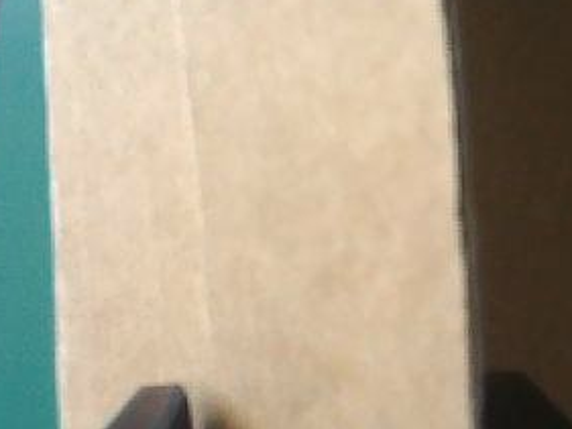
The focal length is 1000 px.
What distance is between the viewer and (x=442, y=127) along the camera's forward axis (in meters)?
0.085

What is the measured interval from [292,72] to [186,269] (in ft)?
0.100

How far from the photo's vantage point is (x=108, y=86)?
0.136 m

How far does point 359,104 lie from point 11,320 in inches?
19.08

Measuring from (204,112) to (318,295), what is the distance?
28 mm

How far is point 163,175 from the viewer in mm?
123

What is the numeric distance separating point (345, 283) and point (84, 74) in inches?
2.51

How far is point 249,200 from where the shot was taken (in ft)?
0.350

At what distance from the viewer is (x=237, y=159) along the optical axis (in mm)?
109

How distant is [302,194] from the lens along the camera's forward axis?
0.099 m

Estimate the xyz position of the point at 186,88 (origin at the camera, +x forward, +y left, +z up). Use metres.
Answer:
(0.118, 0.012, 0.015)

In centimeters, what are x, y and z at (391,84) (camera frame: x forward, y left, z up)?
(8.9, -0.9, 1.2)

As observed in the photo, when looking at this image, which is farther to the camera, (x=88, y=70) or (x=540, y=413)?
(x=88, y=70)

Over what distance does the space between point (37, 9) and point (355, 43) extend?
458mm

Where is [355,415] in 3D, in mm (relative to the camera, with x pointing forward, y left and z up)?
(95, -7, -19)

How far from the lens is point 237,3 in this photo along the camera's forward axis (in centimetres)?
10.8

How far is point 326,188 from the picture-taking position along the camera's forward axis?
3.79 inches

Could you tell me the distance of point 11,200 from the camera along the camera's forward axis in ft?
1.801
